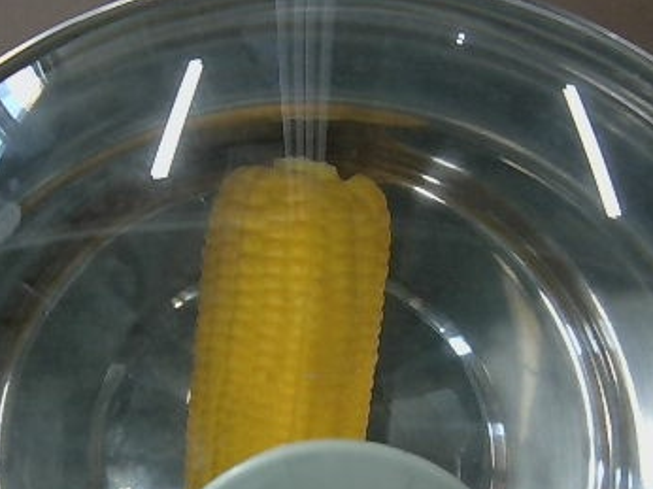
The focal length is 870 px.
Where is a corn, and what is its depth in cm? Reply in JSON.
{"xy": [299, 235], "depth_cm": 22.1}
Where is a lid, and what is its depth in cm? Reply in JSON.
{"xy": [623, 342], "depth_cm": 24.1}
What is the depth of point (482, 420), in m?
0.29
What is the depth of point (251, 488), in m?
0.15
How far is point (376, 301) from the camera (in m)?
0.23
